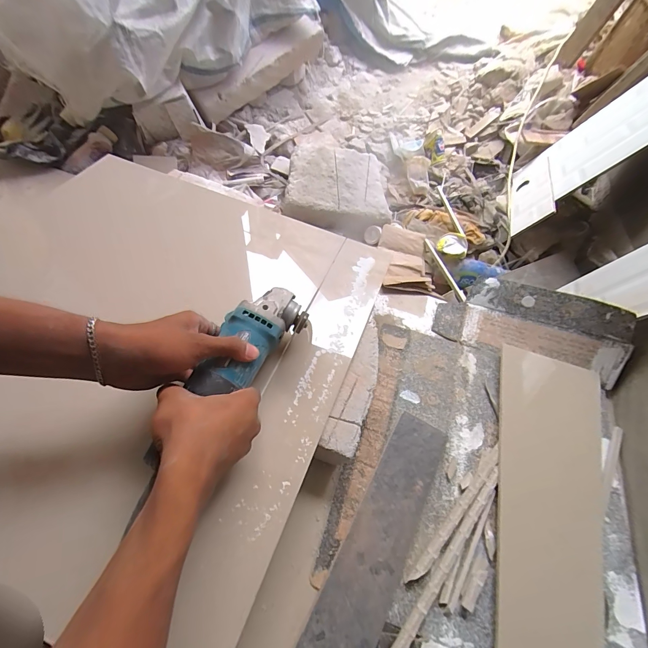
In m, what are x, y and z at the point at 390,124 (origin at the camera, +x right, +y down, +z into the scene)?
(0.208, -0.626, 1.052)

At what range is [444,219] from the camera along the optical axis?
817 millimetres

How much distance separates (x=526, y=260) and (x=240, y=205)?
6.807 ft

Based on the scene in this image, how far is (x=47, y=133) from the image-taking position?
30.24 inches

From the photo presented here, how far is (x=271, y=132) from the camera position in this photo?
37.01 inches

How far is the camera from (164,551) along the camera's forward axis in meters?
0.232

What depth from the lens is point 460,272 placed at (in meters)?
0.724

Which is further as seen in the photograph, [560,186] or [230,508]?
[560,186]

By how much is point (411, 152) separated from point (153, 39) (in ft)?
2.111

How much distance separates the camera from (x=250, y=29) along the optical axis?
866 millimetres

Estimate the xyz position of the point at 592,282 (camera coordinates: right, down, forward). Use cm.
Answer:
(50.1, -7.8, 62.6)

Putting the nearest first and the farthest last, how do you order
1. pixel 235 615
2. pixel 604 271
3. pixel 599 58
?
pixel 235 615
pixel 604 271
pixel 599 58

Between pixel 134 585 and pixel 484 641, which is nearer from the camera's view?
pixel 134 585

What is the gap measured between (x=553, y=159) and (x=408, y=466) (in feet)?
2.660

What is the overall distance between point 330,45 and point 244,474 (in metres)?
1.350

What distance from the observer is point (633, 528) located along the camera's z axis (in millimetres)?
446

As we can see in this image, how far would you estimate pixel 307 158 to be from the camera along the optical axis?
2.699 feet

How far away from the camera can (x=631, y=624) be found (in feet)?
1.282

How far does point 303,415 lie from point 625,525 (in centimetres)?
45.6

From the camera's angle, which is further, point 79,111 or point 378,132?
point 378,132

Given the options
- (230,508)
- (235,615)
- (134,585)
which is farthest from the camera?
(230,508)

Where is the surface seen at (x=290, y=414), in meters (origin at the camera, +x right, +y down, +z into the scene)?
(-0.042, 0.114, 0.423)

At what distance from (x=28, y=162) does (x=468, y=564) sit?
3.517 ft
